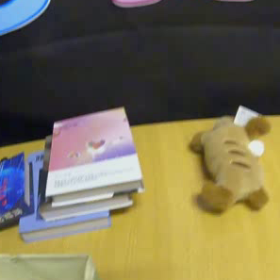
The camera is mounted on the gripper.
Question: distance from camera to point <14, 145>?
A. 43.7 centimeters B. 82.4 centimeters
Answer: B

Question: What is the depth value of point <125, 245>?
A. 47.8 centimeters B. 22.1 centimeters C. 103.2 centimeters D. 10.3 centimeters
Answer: A

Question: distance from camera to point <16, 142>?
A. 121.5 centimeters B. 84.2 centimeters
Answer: B

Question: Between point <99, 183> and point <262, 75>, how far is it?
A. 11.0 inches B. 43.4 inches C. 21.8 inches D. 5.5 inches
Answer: C

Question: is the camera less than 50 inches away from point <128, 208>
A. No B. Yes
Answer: B

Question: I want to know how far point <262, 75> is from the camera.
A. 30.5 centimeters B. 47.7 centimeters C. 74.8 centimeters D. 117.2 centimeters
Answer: C

